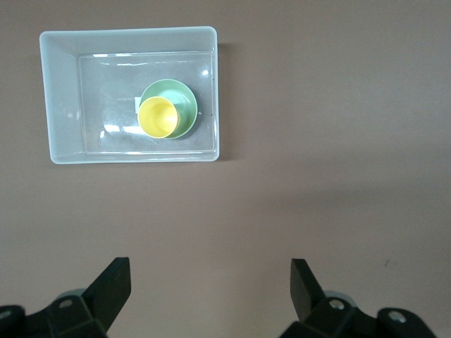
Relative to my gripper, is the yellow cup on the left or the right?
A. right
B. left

B.

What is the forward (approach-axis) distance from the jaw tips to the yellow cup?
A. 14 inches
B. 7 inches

A.

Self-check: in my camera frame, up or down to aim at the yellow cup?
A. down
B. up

B.

